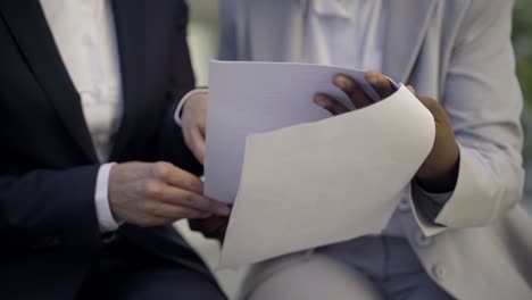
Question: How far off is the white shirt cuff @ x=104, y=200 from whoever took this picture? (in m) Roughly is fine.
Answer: about 1.3 meters

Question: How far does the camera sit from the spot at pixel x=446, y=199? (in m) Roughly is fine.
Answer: about 1.3 meters

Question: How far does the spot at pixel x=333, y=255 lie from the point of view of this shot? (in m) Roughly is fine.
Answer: about 1.5 meters

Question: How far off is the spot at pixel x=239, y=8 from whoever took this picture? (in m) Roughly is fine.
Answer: about 1.5 meters

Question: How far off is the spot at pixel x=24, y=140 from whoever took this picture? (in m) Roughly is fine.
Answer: about 1.3 meters

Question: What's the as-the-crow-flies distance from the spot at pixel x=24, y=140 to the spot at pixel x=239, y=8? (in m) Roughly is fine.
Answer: about 0.4 meters

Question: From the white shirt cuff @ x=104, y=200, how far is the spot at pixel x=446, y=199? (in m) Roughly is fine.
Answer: about 0.4 meters

